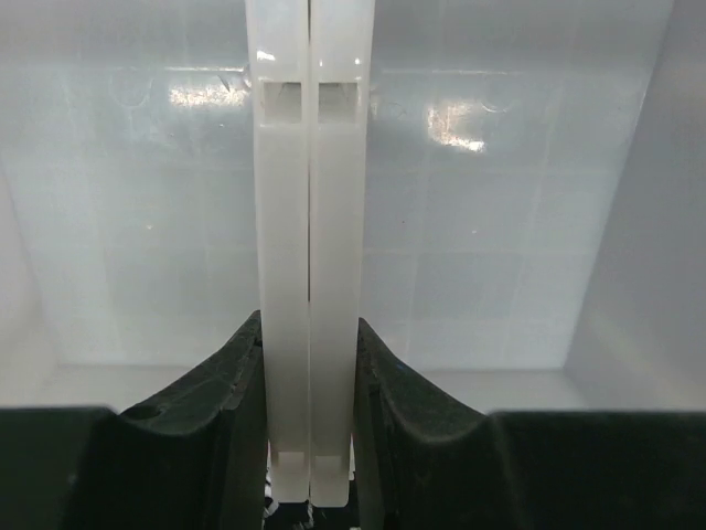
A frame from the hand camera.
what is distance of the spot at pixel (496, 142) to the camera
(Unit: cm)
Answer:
16.9
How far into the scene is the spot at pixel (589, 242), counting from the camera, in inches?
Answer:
7.4
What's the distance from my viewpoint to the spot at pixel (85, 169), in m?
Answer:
0.161
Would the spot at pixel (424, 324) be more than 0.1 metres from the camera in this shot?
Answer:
Yes
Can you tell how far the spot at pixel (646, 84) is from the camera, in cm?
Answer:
16.8
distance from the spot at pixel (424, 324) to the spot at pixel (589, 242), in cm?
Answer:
7.0
